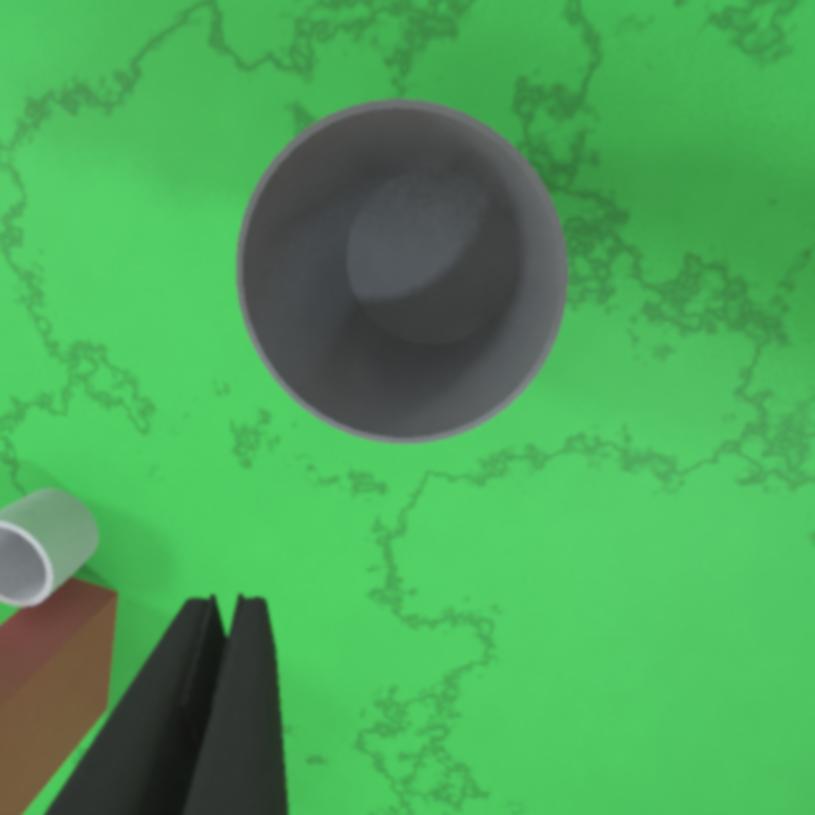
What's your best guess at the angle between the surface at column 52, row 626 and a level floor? 90°.
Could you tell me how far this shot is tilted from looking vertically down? 20°.
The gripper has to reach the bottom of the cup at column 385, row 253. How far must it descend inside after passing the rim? 76 mm.
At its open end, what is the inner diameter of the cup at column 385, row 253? 94 mm.
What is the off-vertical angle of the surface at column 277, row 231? 8°.
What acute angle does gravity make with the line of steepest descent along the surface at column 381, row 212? 90°.
